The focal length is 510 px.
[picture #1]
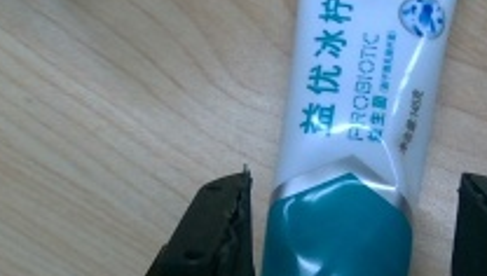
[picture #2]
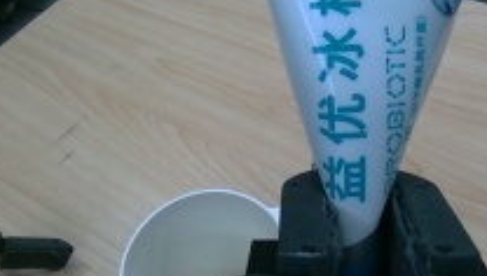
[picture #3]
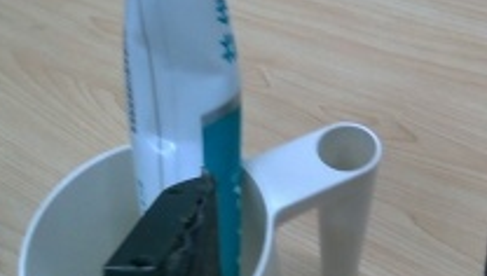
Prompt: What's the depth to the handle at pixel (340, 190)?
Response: about 158 mm

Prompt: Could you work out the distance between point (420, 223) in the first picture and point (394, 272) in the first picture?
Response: about 22 mm

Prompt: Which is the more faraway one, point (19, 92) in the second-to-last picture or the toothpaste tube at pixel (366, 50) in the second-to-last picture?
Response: point (19, 92) in the second-to-last picture

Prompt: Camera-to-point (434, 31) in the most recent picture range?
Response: about 340 mm

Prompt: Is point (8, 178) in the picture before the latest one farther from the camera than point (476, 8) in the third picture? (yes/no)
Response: yes

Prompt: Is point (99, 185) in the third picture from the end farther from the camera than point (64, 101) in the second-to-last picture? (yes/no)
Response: no

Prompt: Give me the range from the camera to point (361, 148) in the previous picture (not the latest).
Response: about 79 mm

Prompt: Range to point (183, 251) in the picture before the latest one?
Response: about 269 mm

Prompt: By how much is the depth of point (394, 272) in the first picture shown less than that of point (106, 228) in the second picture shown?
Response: 256 mm

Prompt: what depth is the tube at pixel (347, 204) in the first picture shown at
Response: about 113 mm

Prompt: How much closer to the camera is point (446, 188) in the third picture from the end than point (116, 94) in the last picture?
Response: 213 mm

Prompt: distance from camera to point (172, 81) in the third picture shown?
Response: about 148 mm

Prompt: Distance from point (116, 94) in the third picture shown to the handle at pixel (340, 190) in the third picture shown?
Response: about 218 mm

